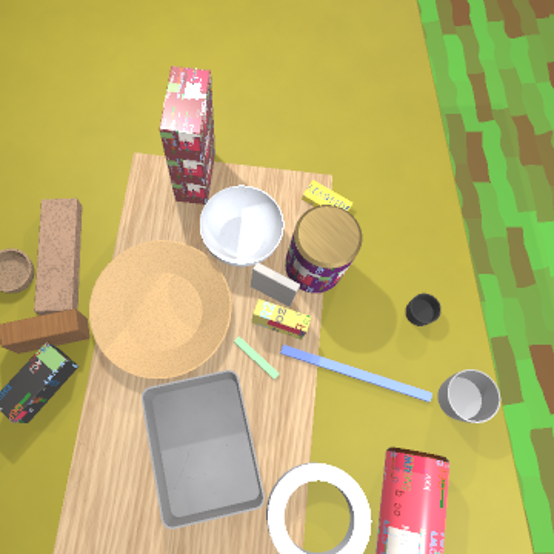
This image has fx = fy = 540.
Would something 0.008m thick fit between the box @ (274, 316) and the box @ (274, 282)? Yes.
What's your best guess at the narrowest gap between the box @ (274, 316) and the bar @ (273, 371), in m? 0.023
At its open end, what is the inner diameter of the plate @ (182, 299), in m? 0.167
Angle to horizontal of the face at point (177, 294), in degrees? 0
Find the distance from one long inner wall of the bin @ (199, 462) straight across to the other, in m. 0.101
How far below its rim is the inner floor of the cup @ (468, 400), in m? 0.036
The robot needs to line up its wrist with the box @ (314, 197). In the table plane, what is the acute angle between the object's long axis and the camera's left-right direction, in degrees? 32
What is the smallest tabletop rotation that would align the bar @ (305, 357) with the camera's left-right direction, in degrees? 17
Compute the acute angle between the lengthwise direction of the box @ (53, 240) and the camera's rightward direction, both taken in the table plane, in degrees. 86
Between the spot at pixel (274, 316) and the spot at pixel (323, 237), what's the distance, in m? 0.107
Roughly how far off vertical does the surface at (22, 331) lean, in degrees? 89
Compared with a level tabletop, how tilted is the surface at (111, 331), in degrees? 31
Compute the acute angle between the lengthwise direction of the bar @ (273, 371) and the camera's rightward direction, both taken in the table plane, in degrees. 42
